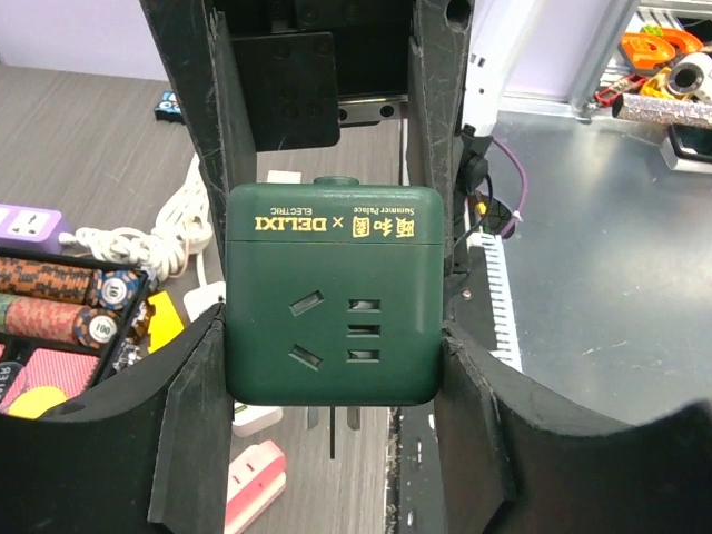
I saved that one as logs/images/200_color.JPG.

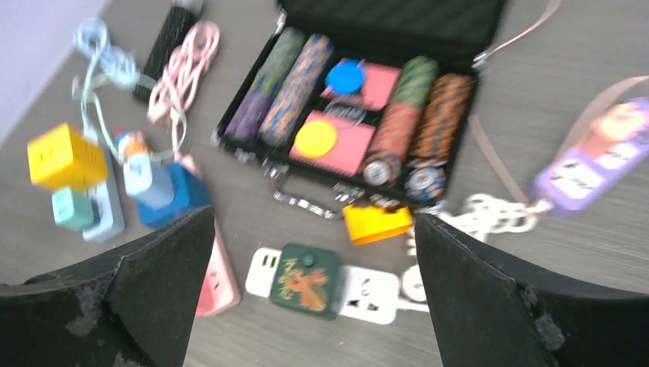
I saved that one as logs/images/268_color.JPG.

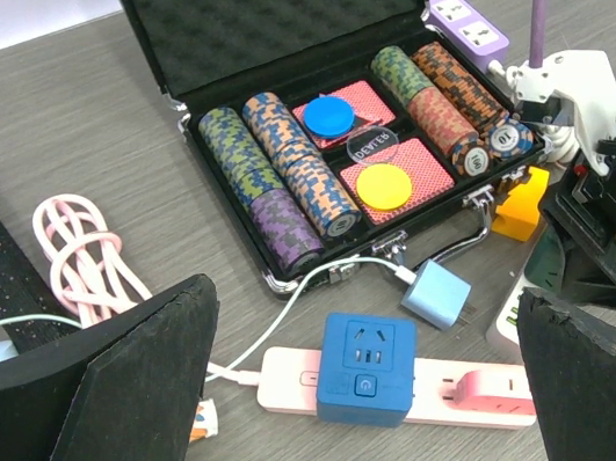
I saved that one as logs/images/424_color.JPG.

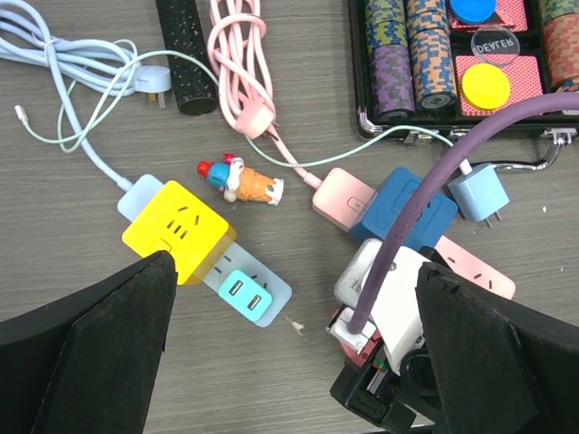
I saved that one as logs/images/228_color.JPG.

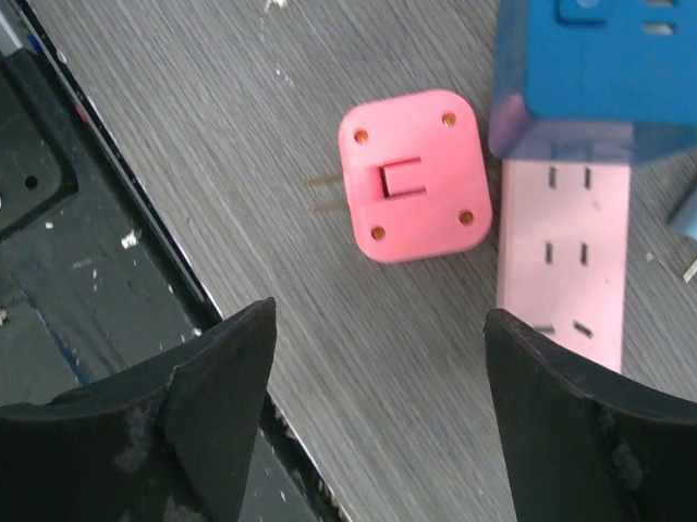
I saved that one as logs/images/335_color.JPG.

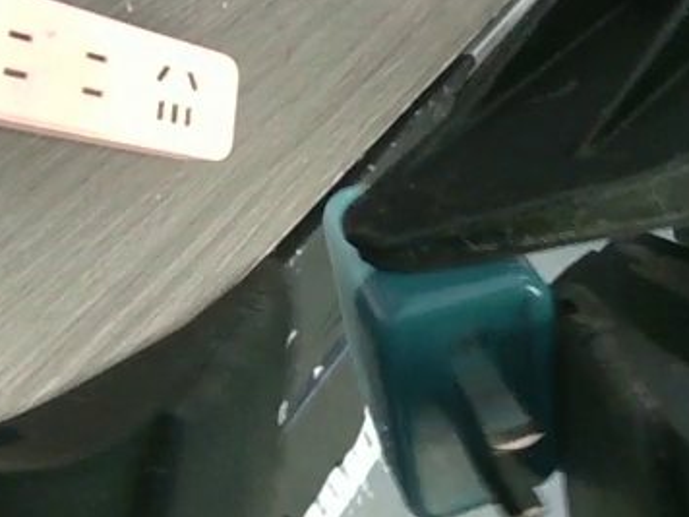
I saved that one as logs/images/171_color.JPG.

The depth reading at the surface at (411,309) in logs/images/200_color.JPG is 121 mm.
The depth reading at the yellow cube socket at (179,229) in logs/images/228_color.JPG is 307 mm.
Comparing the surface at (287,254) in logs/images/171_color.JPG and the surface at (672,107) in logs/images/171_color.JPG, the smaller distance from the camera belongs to the surface at (672,107) in logs/images/171_color.JPG.
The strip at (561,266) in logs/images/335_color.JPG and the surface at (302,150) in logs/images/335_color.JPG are 119 mm apart.
